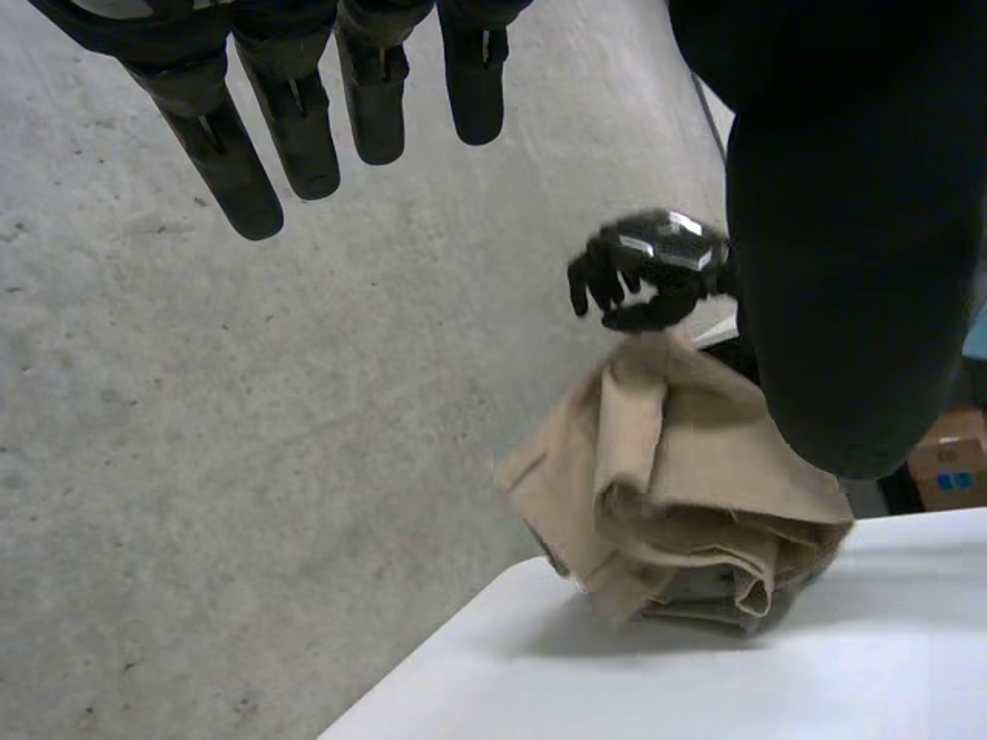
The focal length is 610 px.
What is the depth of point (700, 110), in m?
2.466
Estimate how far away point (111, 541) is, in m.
0.541
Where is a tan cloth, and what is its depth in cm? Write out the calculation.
Position in the image: (679, 494)
Edge pixels: (570, 391), (774, 595)
Span in pixels = sqrt((774 - 570)^2 + (595 - 391)^2) = 288 px
True span: about 24.1 cm
Distance = focal length * true span / span in pixels = 610 * 24.1 / 288 = 51.0 cm
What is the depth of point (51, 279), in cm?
56.0
